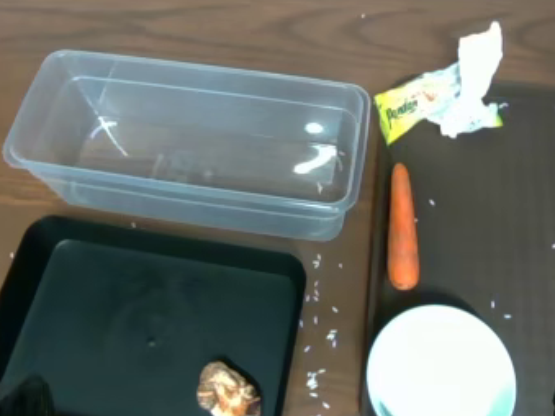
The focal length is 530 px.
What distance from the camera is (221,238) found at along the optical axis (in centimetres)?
53.9

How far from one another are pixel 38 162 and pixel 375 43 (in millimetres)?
399

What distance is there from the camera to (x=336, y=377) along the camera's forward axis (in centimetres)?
47.3

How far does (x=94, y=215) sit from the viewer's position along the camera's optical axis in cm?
55.8

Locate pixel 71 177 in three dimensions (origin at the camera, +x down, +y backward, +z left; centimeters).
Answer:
(-2.7, -48.4, 18.3)

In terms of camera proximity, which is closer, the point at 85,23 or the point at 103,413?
the point at 103,413

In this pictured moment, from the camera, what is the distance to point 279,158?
0.574 metres

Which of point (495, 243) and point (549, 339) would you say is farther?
point (495, 243)

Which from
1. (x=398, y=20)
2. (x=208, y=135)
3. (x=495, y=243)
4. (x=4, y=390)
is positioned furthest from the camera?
(x=398, y=20)

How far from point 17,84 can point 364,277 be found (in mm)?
465

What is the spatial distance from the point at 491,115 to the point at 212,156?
310mm

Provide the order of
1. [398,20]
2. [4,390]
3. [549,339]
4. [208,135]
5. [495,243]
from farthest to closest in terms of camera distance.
[398,20] → [208,135] → [495,243] → [549,339] → [4,390]

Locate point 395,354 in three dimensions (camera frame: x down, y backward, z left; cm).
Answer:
(12.7, -45.4, -10.2)

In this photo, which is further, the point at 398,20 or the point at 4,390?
the point at 398,20

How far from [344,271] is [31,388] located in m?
0.440

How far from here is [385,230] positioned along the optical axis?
52.9cm

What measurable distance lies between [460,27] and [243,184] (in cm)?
33.7

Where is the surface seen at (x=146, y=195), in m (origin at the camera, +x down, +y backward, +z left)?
(-0.011, -0.490, 0.118)

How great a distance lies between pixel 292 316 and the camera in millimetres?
497

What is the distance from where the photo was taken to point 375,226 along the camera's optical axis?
20.88 inches

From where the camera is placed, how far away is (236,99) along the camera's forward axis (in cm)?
53.8

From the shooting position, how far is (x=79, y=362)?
1.621 feet

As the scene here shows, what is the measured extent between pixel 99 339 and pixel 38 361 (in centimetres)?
5.6
